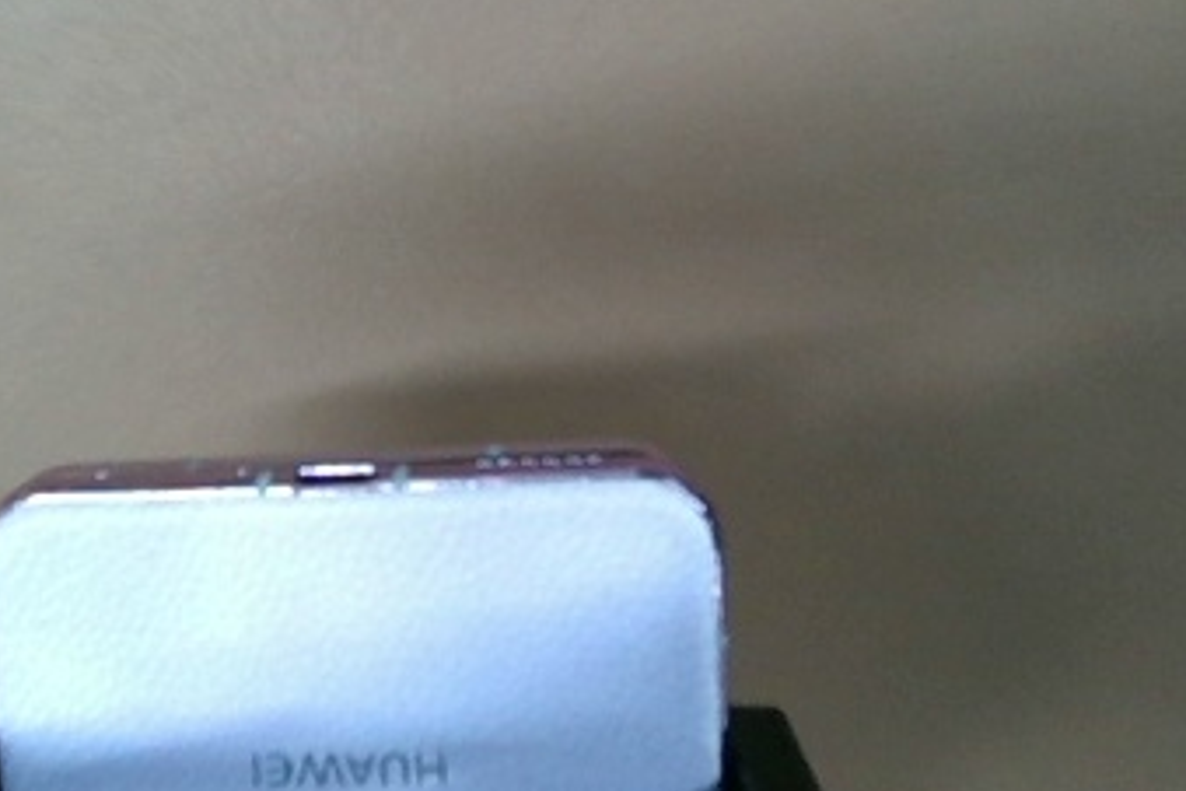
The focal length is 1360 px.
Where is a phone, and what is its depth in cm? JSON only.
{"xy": [358, 729], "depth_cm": 13.3}
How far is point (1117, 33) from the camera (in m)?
0.211
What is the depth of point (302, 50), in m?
0.211
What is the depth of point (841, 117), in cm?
21.3
